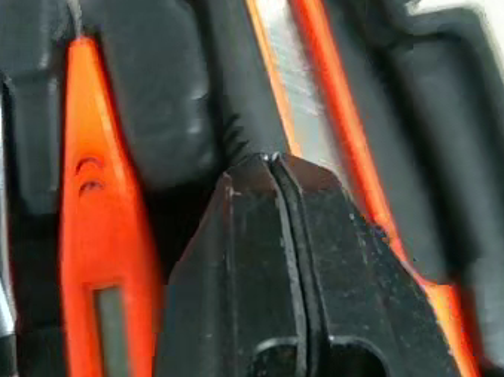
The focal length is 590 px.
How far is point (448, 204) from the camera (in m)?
0.107
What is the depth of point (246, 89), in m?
0.114
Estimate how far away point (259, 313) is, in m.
0.060
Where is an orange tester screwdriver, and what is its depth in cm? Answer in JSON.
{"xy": [109, 254], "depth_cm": 10.5}
